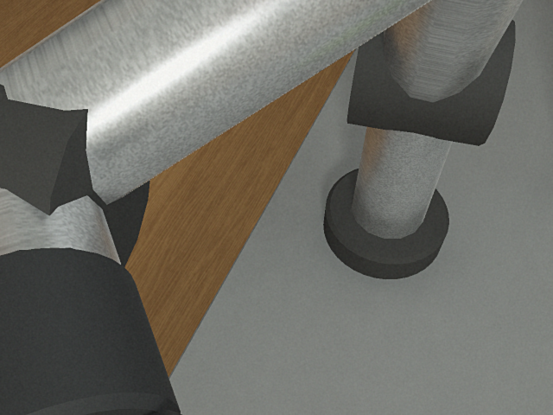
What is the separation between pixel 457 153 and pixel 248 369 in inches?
13.10

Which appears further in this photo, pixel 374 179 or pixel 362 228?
pixel 362 228

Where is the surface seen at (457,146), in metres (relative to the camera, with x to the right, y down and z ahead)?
(0.202, -0.068, 0.637)

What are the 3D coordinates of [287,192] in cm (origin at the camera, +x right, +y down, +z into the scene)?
(1.1, -1.6, 59.6)

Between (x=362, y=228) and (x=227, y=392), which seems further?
(x=362, y=228)

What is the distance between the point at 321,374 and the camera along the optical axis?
1.572ft

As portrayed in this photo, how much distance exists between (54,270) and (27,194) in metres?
0.034

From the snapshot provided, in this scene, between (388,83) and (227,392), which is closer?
(388,83)

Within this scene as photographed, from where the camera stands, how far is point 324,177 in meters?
0.608

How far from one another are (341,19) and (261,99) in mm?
42

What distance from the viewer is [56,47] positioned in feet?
0.677

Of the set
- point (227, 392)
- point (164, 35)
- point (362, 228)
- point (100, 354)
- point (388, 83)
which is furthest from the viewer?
point (362, 228)

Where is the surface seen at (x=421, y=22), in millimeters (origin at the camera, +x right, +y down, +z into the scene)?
(75, -96, 296)

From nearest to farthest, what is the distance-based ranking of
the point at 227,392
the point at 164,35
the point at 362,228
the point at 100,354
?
the point at 100,354
the point at 164,35
the point at 227,392
the point at 362,228

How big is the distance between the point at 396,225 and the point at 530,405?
7.14 inches

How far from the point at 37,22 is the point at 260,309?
1997mm

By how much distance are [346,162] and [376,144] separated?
0.585 ft

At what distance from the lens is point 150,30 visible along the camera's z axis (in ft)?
0.648

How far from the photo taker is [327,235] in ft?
1.800

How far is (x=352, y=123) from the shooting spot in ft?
1.379

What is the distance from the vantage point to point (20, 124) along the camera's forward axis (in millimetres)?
195

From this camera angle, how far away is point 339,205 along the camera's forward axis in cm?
54.2

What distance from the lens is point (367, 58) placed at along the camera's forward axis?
372 mm
